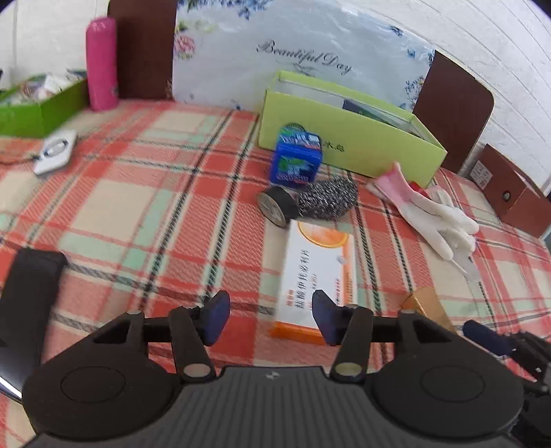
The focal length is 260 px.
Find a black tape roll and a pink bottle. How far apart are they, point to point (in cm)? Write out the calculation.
Black tape roll: at (276, 204), depth: about 24.9 cm
Pink bottle: at (102, 88), depth: about 35.0 cm
Offset in the image plane: about 41.2 cm
Depth offset = 35.0 - 24.9 = 10.1 cm
Total distance = sqrt(offset in the image plane^2 + depth offset^2) = sqrt(41.2^2 + 10.1^2) = 42.4 cm
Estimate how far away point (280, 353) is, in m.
0.176
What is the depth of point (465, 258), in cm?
29.7
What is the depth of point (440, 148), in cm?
31.2
